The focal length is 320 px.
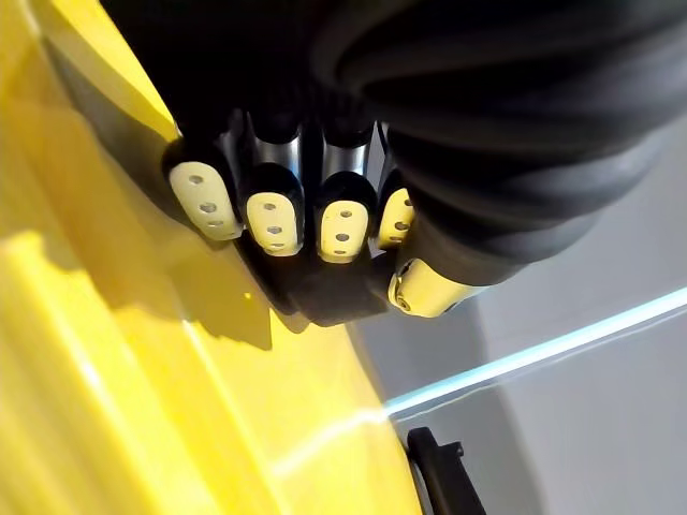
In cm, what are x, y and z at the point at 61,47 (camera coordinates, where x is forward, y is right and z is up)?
(8.7, -7.9, 6.0)

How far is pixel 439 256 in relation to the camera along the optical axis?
82 millimetres

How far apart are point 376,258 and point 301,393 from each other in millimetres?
70

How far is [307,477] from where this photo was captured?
0.12 metres

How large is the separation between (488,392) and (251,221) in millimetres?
926

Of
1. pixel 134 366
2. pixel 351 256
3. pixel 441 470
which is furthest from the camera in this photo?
pixel 441 470

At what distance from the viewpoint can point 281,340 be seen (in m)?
0.14

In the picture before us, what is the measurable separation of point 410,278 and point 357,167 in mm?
38

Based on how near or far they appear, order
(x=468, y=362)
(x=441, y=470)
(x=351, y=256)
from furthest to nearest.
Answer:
(x=468, y=362), (x=441, y=470), (x=351, y=256)

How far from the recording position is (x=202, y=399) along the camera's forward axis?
0.08 meters

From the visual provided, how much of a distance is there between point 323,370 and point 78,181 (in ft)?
0.47

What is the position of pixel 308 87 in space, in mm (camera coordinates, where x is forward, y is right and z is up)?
(84, -11, 47)

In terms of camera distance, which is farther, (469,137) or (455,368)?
(455,368)

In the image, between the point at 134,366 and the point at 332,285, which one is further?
the point at 332,285

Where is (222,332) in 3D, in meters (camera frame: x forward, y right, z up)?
(0.101, -0.040, -0.020)

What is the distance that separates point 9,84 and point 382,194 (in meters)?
0.09

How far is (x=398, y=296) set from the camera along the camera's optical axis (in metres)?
0.11

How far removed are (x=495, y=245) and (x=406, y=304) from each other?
45 millimetres

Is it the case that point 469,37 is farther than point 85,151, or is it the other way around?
point 85,151

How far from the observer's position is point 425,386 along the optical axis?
2.831ft

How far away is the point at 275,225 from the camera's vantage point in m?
0.10

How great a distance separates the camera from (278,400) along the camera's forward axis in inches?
4.64

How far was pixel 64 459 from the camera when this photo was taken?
6.1 centimetres
